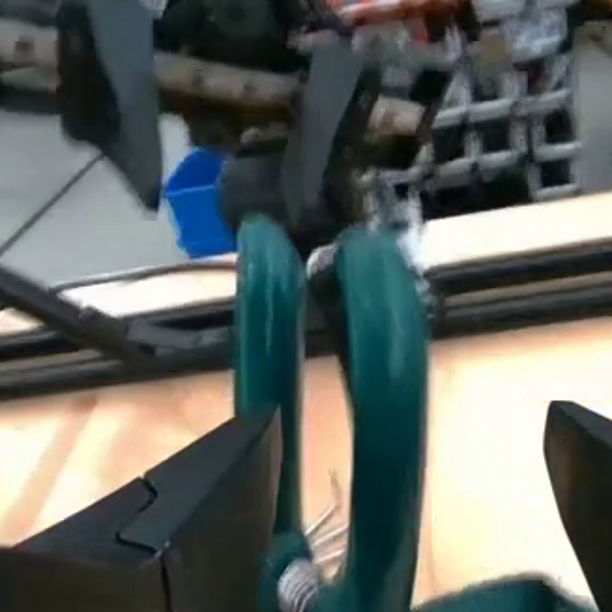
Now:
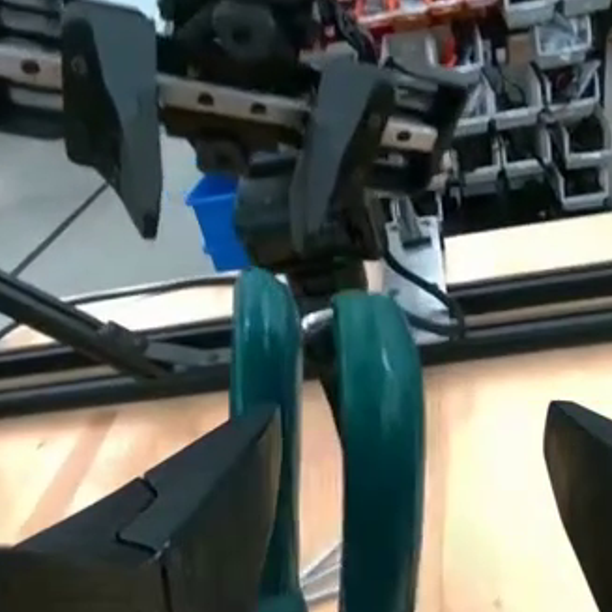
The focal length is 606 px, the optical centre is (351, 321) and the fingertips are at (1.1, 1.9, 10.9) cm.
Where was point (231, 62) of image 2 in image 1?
[224, 40]
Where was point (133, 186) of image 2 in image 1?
[134, 160]
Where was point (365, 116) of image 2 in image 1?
[356, 95]
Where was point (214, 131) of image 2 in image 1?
[207, 108]
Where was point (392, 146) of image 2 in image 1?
[378, 128]
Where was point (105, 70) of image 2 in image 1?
[102, 46]
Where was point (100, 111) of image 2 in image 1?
[95, 87]
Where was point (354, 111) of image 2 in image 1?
[345, 89]
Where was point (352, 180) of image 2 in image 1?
[343, 158]
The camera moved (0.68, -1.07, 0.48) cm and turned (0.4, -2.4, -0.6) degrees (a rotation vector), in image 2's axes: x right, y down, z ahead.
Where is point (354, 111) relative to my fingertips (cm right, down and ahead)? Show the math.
Match in image 1: (345, 89)
Lens distortion: small
Without the rotation = (345, 89) rotated by (-0.4, 2.4, 0.6) degrees = (373, 94)
Disparity in x = 373 − 354 = 19 px
Pixels from centre = 373 − 351 = 22 px
Depth = (focal length × move right − pixels from centre × move ahead) / disparity = (606 × 0.68 − 22 × 0.48) / 19 = (412.08 − 10.56) / 19 = 401.52 / 19 = 21.1 cm
Right of the camera = (x − centre x) × depth / focal length = (354 − 351) × 21.1 / 606 = 0.1 cm
Down from the camera = (y − centre y) × depth / focal length = (111 − 321) × 21.1 / 606 = -7.3 cm
Offset = (right, down, depth) − fingertips = (0.1, -7.3, 21.1) − (1.1, 1.9, 10.9) = (-1.0, -9.2, 10.2) cm
If I closed now, would that point be between the fingertips? no
